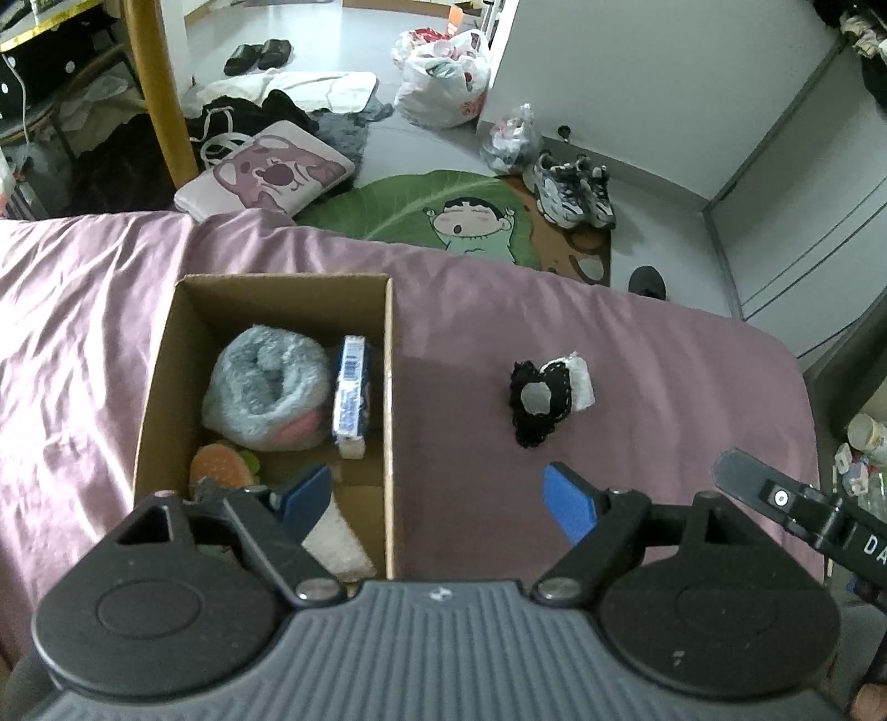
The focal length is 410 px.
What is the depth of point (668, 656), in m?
0.040
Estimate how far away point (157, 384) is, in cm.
20.2
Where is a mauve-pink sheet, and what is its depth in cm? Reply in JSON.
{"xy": [555, 310], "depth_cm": 35.5}
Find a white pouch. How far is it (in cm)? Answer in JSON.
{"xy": [334, 545], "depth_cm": 23.2}
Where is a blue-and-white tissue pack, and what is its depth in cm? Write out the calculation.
Position in the image: (349, 394)
Edge pixels: (335, 395), (368, 398)
Size in the image = √((368 - 335)² + (398 - 395)²) = 33 px
Actual size ≈ 2.0 cm
Depth = focal length × actual size / size in the image = 410 × 2.0 / 33 = 24.8 cm
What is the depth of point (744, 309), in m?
1.001
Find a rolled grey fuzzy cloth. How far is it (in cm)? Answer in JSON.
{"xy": [265, 389], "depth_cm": 23.4}
